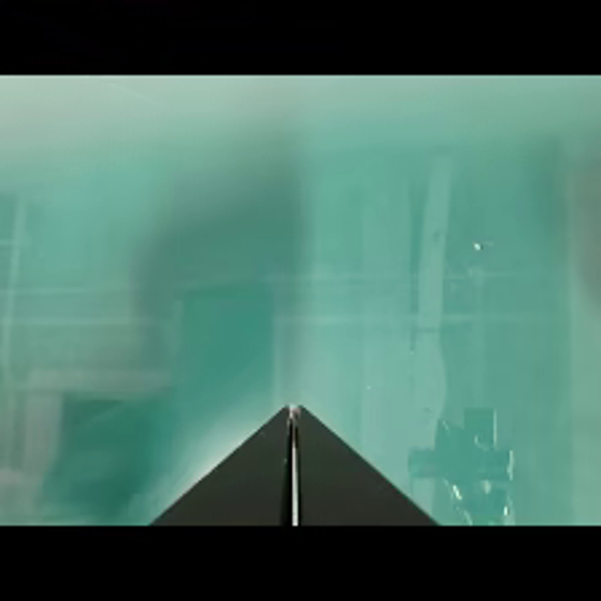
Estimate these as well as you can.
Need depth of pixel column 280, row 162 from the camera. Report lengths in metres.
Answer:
Approx. 0.541 m
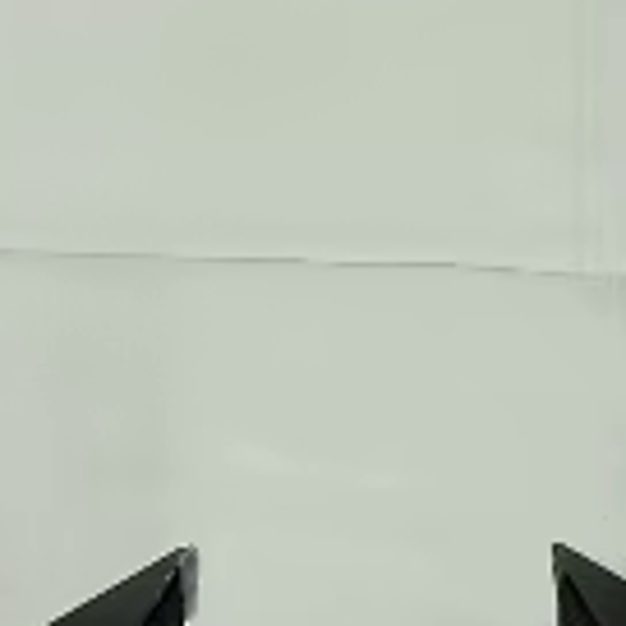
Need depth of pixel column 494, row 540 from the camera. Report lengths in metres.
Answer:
Approx. 0.368 m
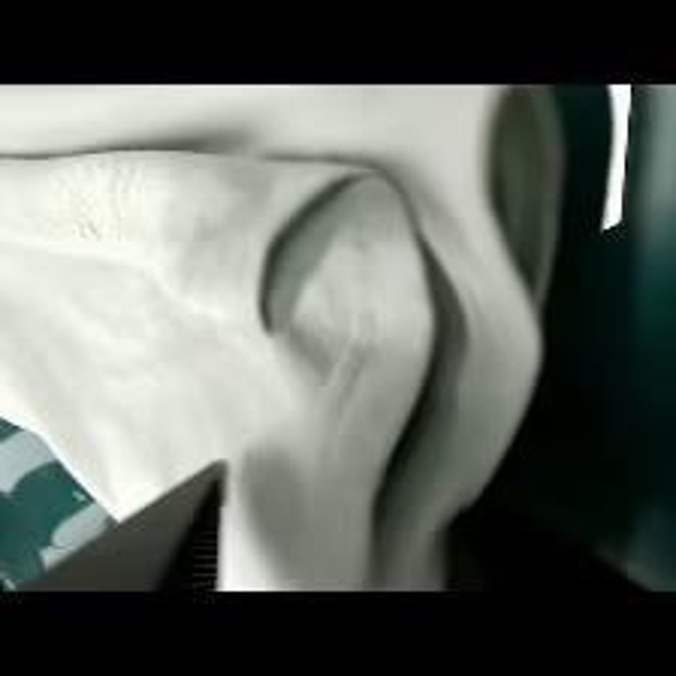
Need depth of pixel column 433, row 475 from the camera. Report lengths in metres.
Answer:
Approx. 0.152 m
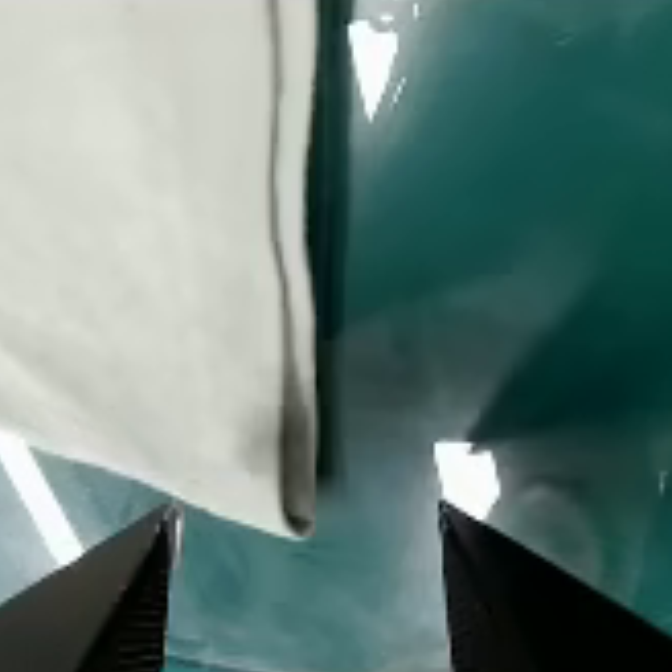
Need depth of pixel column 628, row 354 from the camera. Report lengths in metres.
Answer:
Approx. 0.175 m
